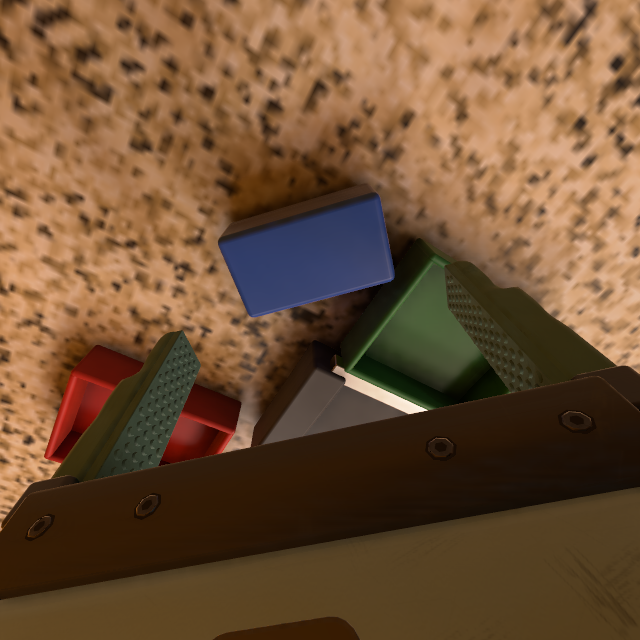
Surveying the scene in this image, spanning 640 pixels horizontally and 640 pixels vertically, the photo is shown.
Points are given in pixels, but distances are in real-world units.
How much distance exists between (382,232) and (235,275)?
65 mm

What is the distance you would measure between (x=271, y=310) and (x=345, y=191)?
62 millimetres

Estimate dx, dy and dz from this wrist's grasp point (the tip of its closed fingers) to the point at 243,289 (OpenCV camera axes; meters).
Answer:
(-0.032, -0.013, 0.006)

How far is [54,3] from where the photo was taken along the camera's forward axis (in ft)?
0.431

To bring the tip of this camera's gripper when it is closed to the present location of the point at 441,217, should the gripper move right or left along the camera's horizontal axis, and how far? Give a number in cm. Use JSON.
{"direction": "right", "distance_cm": 6.1}

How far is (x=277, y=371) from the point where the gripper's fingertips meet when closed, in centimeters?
7.5

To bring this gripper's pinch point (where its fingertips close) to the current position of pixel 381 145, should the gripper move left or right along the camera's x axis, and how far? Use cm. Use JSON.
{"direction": "right", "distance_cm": 2.9}

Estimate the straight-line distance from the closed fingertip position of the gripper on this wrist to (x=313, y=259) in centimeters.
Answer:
2.5

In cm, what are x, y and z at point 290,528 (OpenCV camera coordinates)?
(-0.4, 3.0, 5.2)

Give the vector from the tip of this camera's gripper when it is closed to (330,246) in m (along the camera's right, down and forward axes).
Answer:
(0.007, -0.030, -0.002)

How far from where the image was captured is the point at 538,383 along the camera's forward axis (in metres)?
0.086

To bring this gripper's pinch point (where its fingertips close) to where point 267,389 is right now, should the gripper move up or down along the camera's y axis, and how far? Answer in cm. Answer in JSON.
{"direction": "down", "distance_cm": 4.4}

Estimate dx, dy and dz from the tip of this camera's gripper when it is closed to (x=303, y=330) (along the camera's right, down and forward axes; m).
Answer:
(-0.007, 0.007, 0.050)

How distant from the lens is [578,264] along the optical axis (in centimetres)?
18.8

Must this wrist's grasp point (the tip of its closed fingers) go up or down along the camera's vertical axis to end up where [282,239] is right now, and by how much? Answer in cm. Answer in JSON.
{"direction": "up", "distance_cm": 3.3}

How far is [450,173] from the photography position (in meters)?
0.164

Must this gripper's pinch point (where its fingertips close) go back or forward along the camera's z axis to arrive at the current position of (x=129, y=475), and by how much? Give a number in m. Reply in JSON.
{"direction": "back", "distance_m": 0.084}

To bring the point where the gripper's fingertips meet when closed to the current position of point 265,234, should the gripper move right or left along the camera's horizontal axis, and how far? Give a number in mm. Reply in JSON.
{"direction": "left", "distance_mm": 20}

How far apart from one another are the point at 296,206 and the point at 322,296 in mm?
42

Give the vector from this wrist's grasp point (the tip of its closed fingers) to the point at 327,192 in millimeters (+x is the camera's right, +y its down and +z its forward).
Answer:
(6, -59, 14)
